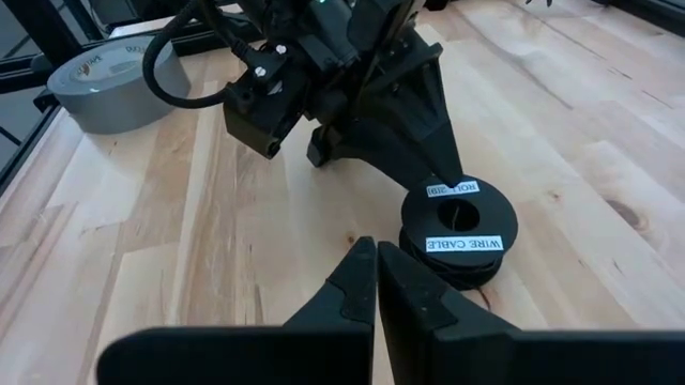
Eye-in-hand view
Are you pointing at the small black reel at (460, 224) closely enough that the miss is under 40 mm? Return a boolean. false
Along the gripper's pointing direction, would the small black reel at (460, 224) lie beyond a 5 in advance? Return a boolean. false
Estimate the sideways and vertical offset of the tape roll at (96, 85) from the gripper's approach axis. left by 26.3 cm, up by 3.8 cm
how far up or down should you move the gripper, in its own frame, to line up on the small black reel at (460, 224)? down by 3.6 cm
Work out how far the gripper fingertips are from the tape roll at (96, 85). 37.9 cm
